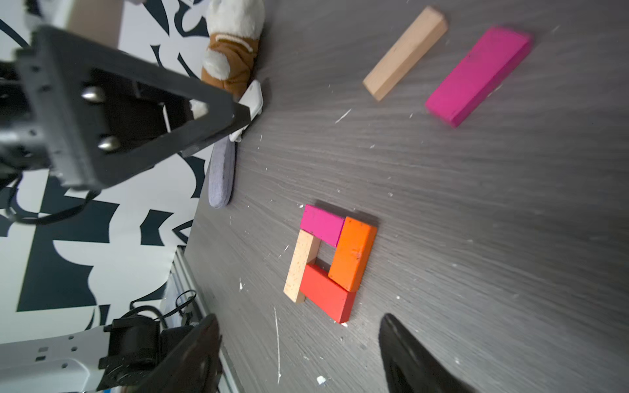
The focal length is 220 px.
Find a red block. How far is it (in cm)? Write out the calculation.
Location: (326, 293)
Edge pixels: (303, 277), (351, 310)
Apparent size = sqrt((351 - 303)**2 + (310 - 277)**2) = 58 px
Actual size ~ 6.1 cm
Depth = focal length * actual size / apparent size = 220 * 6.1 / 58 = 23.1 cm
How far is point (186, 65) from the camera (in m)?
0.576
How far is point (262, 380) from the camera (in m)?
0.286
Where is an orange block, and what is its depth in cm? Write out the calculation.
Location: (357, 239)
Edge pixels: (341, 286), (362, 222)
Apparent size = sqrt((362 - 341)**2 + (286 - 222)**2) = 67 px
Actual size ~ 6.0 cm
Depth = focal length * actual size / apparent size = 220 * 6.0 / 67 = 19.7 cm
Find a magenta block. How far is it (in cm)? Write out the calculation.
Location: (501, 49)
Edge pixels: (463, 59), (496, 87)
Apparent size = sqrt((496 - 463)**2 + (87 - 59)**2) = 43 px
Actual size ~ 3.0 cm
Depth = focal length * actual size / apparent size = 220 * 3.0 / 43 = 15.3 cm
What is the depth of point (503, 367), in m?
0.132
